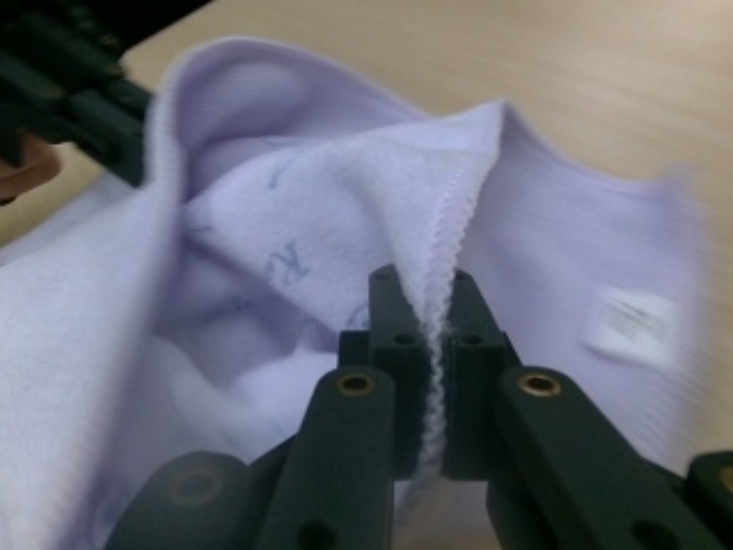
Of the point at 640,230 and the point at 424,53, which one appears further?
the point at 424,53

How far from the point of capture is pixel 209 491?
0.175 feet

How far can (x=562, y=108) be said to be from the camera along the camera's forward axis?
24.5 centimetres

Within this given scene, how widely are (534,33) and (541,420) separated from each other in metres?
0.294

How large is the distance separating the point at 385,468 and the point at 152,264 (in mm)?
123

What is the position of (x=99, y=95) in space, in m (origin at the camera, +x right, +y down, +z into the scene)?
(-0.110, -0.074, 0.205)

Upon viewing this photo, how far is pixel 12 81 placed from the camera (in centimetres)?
18.9

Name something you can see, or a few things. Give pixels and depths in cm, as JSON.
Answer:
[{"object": "white label", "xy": [631, 319], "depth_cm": 16.6}]

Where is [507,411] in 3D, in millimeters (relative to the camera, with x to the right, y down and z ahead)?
(19, 19, 68)

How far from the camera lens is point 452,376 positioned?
0.262 feet

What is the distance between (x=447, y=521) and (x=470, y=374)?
81 mm

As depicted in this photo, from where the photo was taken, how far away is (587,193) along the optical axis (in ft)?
0.661

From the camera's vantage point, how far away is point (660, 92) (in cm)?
23.1

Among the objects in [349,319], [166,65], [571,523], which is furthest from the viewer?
[166,65]

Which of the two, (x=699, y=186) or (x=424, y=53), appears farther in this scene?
(x=424, y=53)

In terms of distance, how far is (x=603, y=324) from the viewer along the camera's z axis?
16.8 cm

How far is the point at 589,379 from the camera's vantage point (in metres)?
0.159
